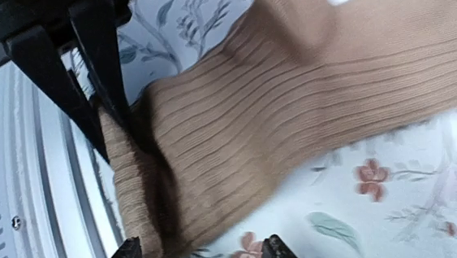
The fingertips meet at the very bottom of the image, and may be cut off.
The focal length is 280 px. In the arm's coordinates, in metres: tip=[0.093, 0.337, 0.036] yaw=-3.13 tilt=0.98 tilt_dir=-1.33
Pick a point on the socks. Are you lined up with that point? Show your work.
Socks: pixel (286, 93)
Spot straight below the gripper: (219, 248)
Error right in the picture ≈ 0.039 m
Error up in the picture ≈ 0.067 m
Picture right, in the arm's axes = (cos(yaw), sin(yaw)) = (cos(-3.13), sin(-3.13)) = (-1.000, -0.012)
Picture up, in the arm's axes = (-sin(yaw), cos(yaw)) = (0.012, -1.000)
Move = error right * picture right + error up * picture up = 0.039 * (-1.000, -0.012) + 0.067 * (0.012, -1.000) = (-0.038, -0.067) m
New position = tip + move = (0.093, 0.337) + (-0.038, -0.067) = (0.055, 0.270) m
Distance to move = sqrt((-0.038)^2 + (-0.067)^2) = 0.077 m
Lined up (within 0.02 m)? 0.077 >= 0.02, so no
